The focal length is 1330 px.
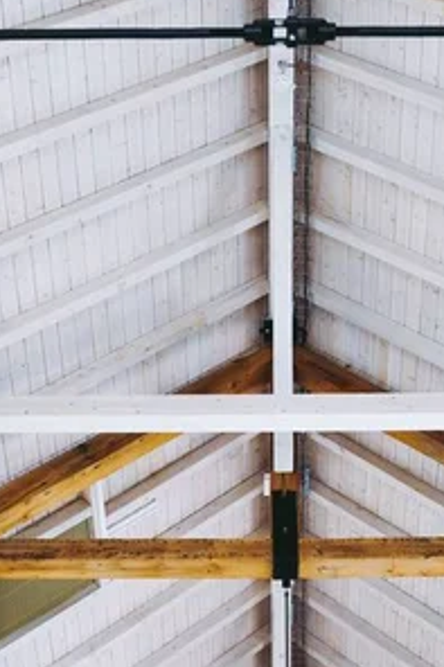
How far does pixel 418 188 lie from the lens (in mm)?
8467

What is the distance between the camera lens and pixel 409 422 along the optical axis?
25.4 ft

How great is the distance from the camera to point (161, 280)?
895 cm

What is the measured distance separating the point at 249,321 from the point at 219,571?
2.35 metres

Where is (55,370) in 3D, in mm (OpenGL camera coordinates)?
(-1076, -240, -8675)

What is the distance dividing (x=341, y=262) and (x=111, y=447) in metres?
2.10

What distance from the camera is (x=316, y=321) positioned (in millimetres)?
9916

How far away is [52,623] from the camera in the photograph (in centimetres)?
940

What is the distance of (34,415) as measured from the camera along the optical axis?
7.72 m

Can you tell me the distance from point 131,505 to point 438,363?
2.43 meters

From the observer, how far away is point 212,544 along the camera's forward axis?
8.03 meters

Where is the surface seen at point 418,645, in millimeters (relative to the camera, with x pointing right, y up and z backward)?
(1509, -2401, -10231)

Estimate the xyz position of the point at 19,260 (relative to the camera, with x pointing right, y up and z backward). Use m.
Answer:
(-1.23, 0.44, -8.13)

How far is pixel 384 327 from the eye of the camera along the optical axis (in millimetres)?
9265

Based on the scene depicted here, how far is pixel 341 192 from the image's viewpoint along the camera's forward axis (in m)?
9.13

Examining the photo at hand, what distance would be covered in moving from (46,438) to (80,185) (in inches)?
68.9

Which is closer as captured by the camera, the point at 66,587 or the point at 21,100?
the point at 21,100

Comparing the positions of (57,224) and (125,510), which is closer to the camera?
(57,224)

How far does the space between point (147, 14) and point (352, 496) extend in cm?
420

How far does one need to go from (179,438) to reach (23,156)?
2744 millimetres
